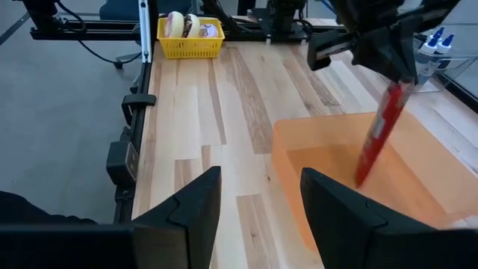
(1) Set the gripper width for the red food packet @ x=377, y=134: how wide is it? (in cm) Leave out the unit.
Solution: 2.4
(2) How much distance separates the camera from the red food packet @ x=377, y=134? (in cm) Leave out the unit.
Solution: 31.6
